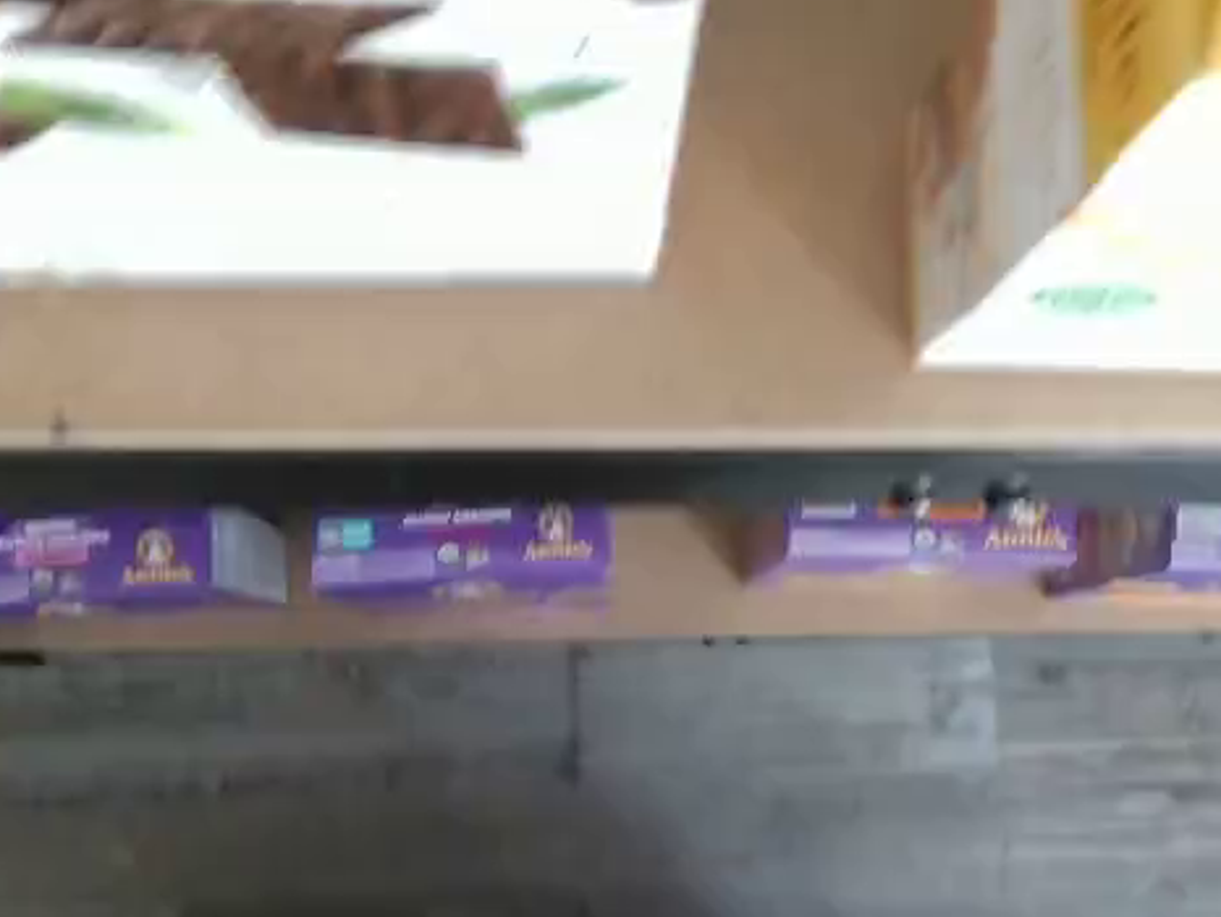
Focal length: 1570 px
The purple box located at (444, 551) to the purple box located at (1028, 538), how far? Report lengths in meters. The direct distance between the purple box located at (444, 551) and the purple box located at (1028, 538) works out to 0.277 meters.
